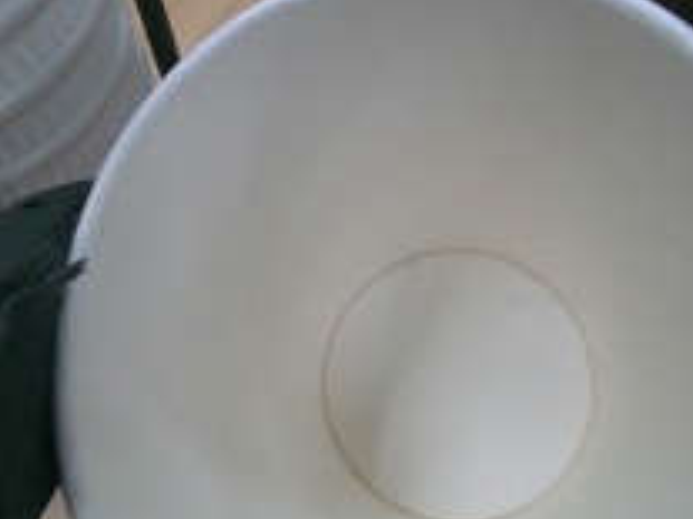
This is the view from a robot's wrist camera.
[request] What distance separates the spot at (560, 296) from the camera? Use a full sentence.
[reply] The spot at (560, 296) has a depth from the camera of 3.5 inches.
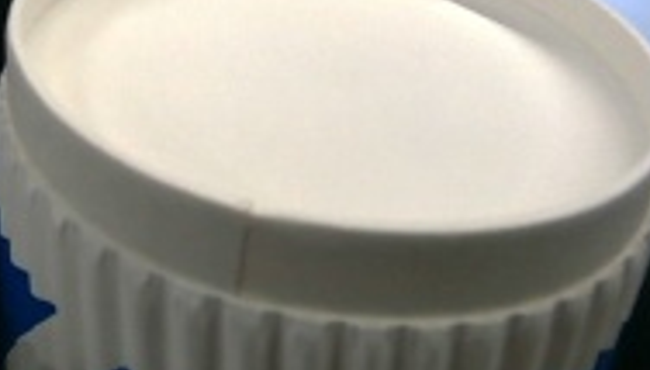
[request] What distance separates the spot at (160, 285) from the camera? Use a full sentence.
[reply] The spot at (160, 285) has a depth from the camera of 2.2 inches.
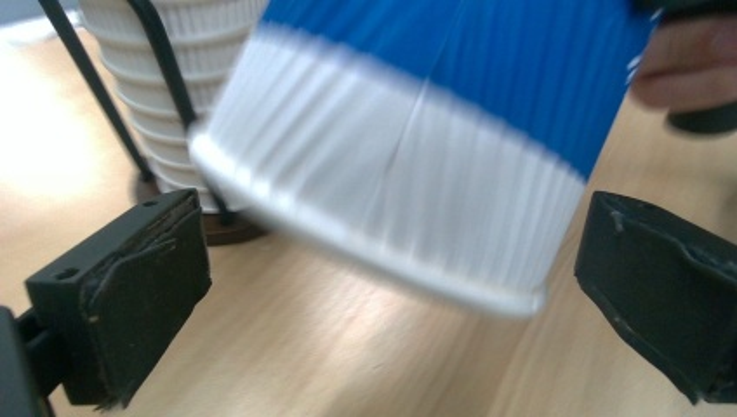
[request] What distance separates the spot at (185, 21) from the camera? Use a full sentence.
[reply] The spot at (185, 21) has a depth from the camera of 5.3 inches.
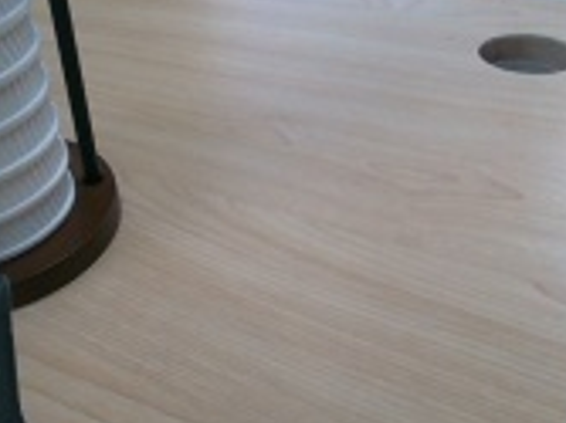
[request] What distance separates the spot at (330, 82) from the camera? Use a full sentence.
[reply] The spot at (330, 82) has a depth from the camera of 14.8 inches.
